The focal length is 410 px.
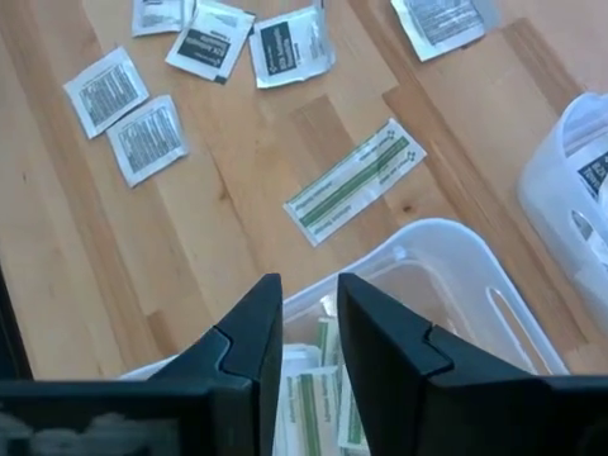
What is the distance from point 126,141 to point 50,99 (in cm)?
8.2

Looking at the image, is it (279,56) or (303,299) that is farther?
(279,56)

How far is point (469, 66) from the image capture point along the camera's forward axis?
26.3 cm

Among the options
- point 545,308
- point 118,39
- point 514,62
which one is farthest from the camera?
point 118,39

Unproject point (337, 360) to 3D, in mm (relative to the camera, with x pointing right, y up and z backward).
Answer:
(19, -76, -239)

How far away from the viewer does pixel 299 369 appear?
0.237 meters

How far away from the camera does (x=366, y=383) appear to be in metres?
0.086

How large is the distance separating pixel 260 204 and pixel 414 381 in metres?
0.216

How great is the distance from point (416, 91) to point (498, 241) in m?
0.105

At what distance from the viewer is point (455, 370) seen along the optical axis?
0.203 feet

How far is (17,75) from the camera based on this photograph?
0.321 metres

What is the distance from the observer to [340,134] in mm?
270

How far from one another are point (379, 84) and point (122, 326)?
0.236 metres

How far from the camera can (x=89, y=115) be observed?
30.2 cm

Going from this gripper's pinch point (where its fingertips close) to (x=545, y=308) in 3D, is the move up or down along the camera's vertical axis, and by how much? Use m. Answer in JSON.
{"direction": "down", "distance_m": 0.027}

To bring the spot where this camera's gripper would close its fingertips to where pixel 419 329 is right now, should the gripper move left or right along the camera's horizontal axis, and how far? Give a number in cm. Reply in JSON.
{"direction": "right", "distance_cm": 1.7}

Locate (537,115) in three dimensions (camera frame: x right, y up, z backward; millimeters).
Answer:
(139, 67, -252)

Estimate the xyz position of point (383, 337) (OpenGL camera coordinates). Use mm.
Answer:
(14, -20, -76)

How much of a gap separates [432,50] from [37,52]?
306mm

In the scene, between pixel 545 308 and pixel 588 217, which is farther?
pixel 545 308

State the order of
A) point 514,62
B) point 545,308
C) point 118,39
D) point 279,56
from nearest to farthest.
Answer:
point 545,308, point 514,62, point 279,56, point 118,39

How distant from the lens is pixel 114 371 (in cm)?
27.2

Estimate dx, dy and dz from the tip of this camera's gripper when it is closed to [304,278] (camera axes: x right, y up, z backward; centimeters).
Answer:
(-0.4, -1.4, -15.1)

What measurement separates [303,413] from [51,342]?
7.37 inches

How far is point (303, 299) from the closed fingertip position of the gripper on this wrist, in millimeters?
151

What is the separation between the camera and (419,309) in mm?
247

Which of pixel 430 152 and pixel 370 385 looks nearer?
pixel 370 385
